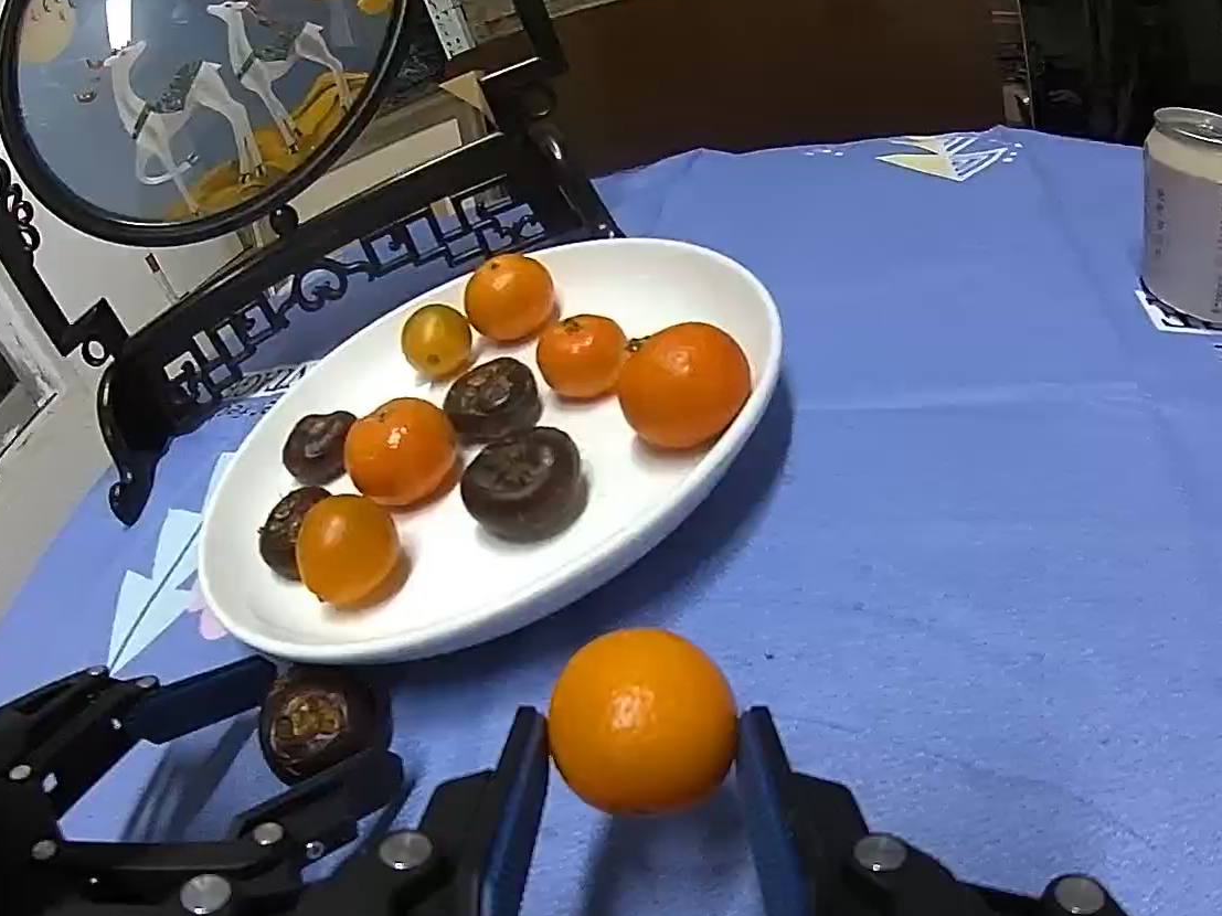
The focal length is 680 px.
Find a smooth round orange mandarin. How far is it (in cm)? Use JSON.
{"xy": [641, 714], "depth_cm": 11.5}
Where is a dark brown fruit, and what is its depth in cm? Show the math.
Pixel: (526, 485)
Endpoints: (470, 513), (580, 464)
Span in pixels = √((580 − 470)² + (513 − 464)²) = 120 px
True span ≈ 4.0 cm
Depth = focal length × true span / span in pixels = 680 × 4.0 / 120 = 22.7 cm
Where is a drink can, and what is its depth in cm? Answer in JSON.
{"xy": [1188, 251], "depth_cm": 19.6}
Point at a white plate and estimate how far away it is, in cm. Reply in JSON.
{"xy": [439, 540], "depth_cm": 24.3}
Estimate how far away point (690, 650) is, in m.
0.126
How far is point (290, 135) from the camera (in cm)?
31.8
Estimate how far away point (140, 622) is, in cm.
28.5
